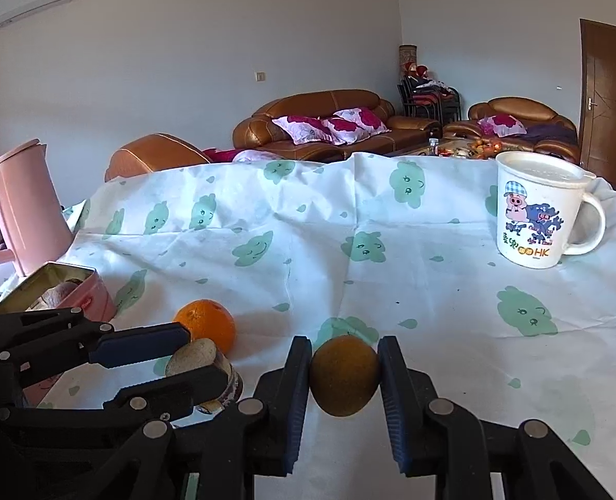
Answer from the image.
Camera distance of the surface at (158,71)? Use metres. 2.073 m
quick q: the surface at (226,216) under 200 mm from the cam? No
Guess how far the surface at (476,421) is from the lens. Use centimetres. 6.4 cm
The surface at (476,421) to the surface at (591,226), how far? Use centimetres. 28.9 cm
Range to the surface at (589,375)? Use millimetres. 134 mm
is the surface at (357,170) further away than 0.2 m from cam Yes
